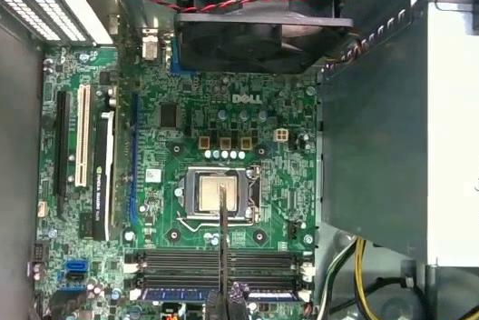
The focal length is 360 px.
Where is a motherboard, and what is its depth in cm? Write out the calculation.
Position in the image: (144, 138)
Endpoints: (39, 182), (315, 188)
Apparent size = sqrt((315 - 39)**2 + (188 - 182)**2) = 276 px
True size ~ 24.3 cm
Distance = focal length * true size / apparent size = 360 * 24.3 / 276 = 31.7 cm
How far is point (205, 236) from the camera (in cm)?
31.6
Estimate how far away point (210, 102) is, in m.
0.32
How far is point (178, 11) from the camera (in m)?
0.19
